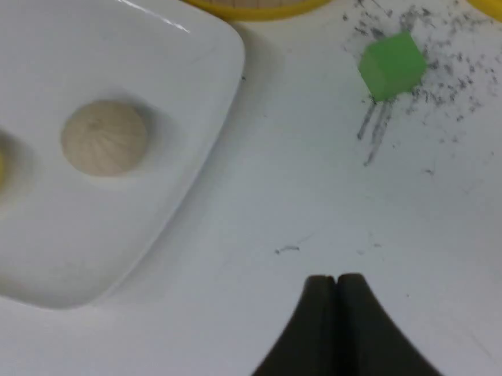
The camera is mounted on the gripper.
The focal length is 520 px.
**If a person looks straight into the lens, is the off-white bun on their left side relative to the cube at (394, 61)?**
no

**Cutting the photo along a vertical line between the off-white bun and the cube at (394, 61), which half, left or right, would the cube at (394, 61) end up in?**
right

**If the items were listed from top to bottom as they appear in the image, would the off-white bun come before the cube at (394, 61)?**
no

